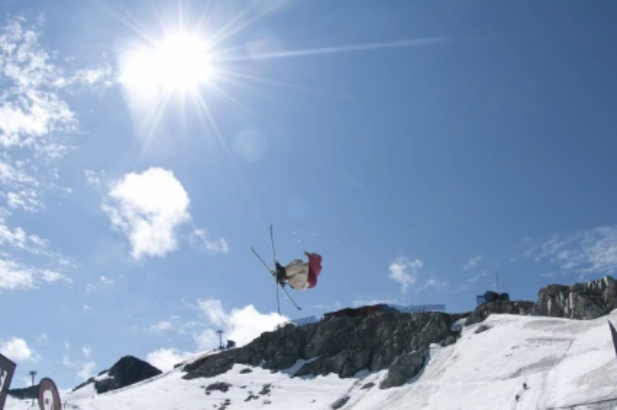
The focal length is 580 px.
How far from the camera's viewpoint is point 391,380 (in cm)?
6799

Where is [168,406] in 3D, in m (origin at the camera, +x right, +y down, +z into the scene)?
(-17.60, 25.68, 72.83)

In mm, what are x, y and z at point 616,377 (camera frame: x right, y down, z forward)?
(22657, 12699, 40819)

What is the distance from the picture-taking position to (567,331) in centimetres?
6365

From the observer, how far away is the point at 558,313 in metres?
76.7

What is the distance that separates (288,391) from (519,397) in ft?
126

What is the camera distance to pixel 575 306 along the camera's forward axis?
7491cm

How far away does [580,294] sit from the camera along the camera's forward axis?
249 ft

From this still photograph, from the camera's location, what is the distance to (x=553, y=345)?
194ft

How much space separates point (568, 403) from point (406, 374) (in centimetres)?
3043

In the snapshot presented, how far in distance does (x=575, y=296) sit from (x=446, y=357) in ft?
69.8

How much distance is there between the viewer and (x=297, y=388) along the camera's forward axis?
256ft

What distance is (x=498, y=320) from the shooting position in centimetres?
7554

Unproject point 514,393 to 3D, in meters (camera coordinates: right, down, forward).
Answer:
(17.77, 16.22, 47.99)

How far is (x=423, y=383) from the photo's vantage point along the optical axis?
59761mm
